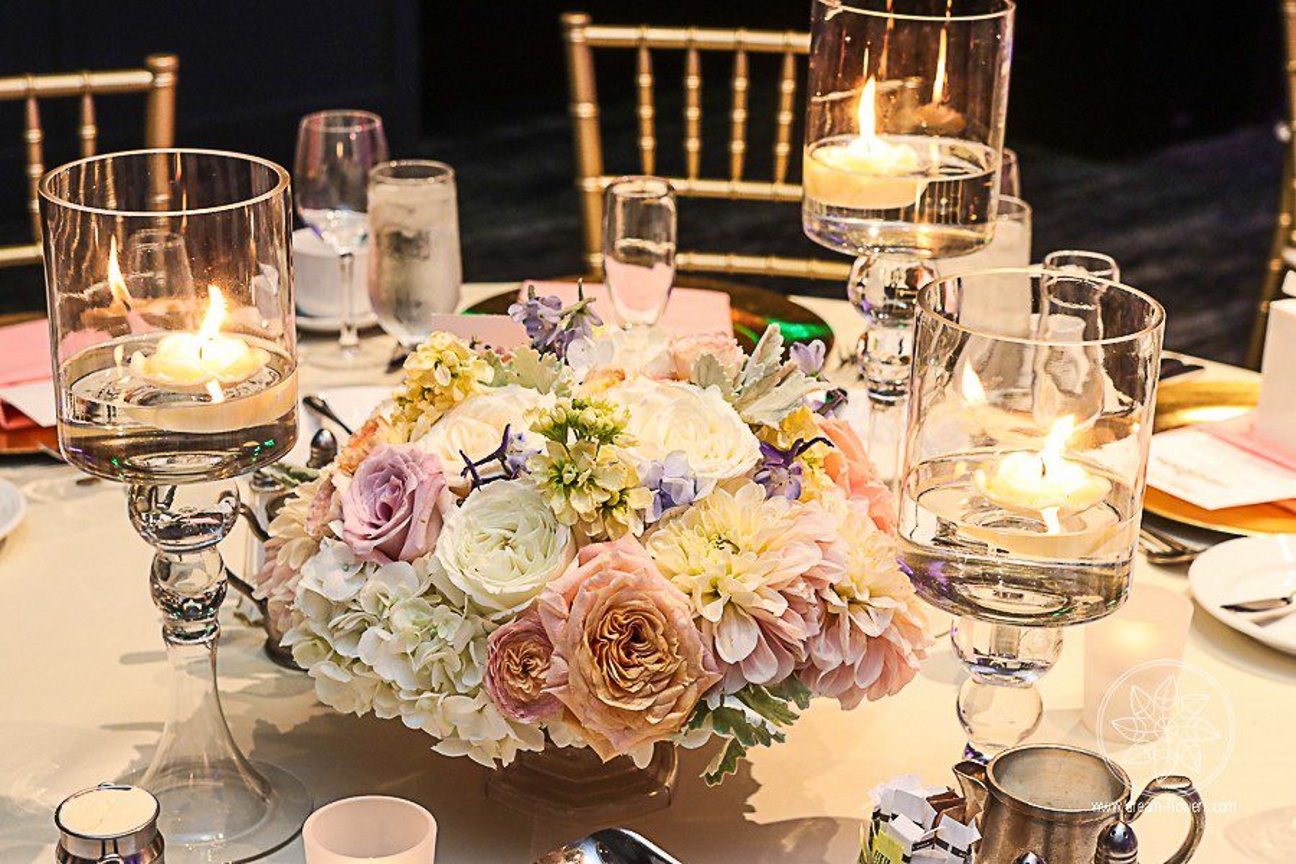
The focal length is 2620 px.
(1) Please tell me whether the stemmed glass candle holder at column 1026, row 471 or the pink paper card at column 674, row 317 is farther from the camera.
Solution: pink paper card
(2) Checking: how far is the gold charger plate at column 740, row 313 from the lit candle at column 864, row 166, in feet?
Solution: 1.1
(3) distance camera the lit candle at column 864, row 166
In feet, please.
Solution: 6.0
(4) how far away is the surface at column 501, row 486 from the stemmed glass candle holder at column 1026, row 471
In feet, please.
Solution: 1.0
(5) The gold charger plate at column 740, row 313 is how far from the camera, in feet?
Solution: 7.0
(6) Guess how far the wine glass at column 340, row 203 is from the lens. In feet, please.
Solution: 7.0
